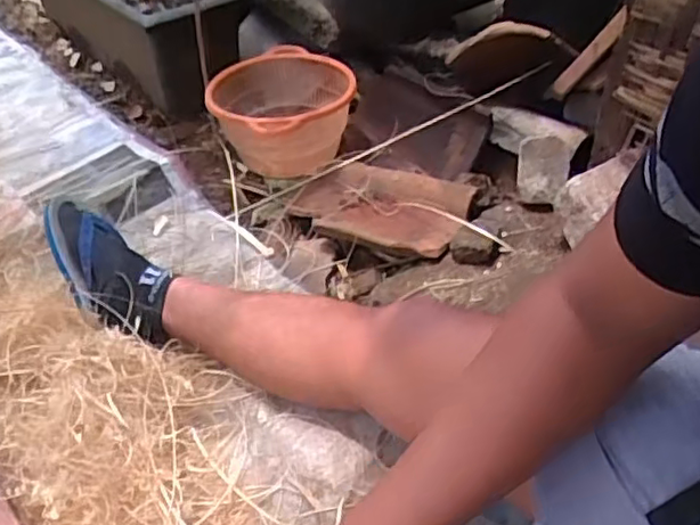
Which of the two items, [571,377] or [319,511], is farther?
[319,511]

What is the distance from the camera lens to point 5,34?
158.1 cm

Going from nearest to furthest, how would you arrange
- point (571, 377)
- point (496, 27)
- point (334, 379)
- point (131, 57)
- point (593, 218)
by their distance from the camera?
1. point (571, 377)
2. point (334, 379)
3. point (593, 218)
4. point (496, 27)
5. point (131, 57)

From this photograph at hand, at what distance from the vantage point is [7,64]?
1501 millimetres

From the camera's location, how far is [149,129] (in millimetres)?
1323

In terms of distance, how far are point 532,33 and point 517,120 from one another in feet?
0.446

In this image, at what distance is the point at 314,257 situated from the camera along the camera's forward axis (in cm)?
104.7

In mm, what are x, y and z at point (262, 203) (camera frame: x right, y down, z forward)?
(-142, -96, 1148)

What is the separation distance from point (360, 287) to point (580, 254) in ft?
1.784

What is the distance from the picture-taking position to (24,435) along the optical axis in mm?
699

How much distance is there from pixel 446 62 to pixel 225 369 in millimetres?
630

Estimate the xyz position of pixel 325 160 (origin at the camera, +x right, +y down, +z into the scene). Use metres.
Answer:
(-0.041, -0.174, 1.196)

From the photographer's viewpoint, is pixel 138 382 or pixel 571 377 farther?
pixel 138 382

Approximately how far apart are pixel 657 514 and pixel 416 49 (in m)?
0.946

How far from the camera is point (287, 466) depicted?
0.759 meters

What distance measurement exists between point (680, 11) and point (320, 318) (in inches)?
21.83

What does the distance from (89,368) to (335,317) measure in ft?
0.920

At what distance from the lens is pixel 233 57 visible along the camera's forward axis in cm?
135.8

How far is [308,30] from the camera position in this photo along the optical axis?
1.271 meters

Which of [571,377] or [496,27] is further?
[496,27]

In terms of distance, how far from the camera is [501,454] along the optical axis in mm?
465

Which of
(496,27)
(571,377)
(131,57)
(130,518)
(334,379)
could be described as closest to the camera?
(571,377)

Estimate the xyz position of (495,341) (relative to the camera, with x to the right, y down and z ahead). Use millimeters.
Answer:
(101, 55, 483)
